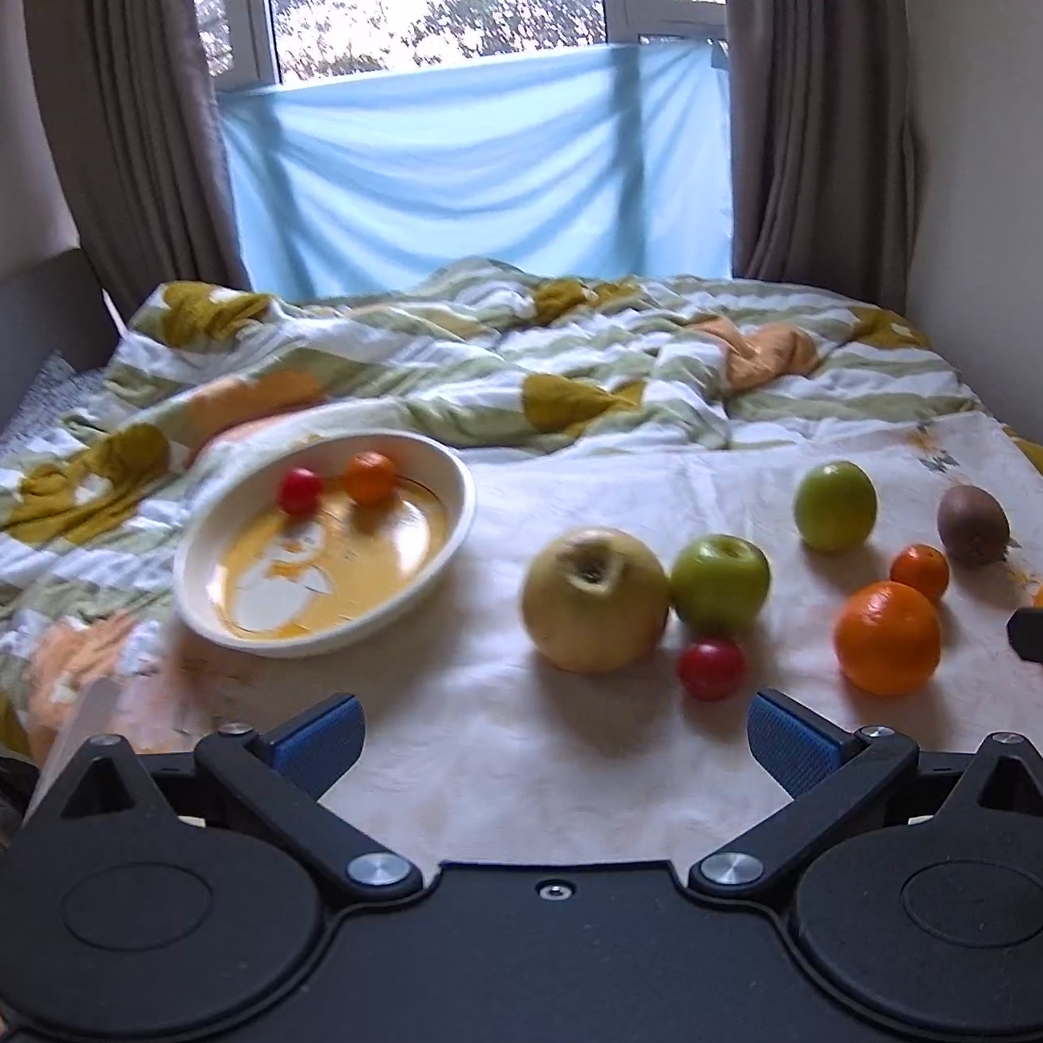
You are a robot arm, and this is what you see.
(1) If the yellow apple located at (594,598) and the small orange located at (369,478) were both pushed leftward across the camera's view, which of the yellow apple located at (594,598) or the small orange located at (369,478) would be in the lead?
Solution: The small orange
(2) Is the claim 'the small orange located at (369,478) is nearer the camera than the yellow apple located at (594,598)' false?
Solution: Yes
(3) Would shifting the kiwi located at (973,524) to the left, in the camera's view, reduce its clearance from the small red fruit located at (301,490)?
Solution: Yes
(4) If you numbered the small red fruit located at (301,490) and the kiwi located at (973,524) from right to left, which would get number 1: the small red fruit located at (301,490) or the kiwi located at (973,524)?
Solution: The kiwi
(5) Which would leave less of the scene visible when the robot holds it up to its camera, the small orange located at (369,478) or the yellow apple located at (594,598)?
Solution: The yellow apple
